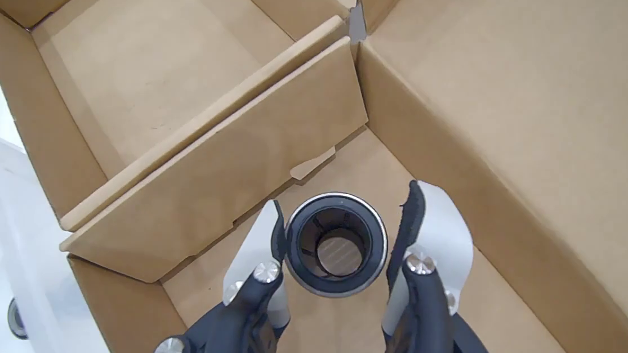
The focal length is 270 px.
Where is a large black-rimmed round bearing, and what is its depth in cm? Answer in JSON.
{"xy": [353, 227], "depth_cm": 14.5}
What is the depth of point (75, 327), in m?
0.203
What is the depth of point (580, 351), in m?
0.154
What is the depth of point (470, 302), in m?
0.182
